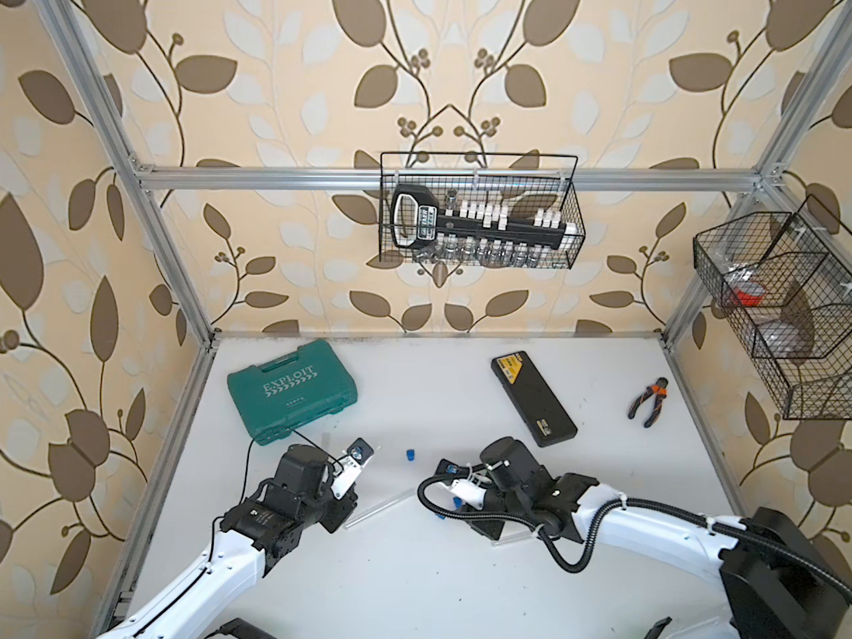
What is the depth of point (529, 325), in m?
1.243
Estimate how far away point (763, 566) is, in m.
0.439
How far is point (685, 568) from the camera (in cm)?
50.7
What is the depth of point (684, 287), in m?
1.159
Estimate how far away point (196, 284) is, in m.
1.156
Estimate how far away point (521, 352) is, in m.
1.164
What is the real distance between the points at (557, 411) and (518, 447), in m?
0.421
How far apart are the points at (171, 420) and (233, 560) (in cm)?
70.2
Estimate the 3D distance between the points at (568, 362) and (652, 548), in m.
0.703
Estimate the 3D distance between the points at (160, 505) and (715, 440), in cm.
118.5
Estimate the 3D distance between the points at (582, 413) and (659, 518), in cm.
56.7
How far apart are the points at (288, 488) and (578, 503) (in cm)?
36.8
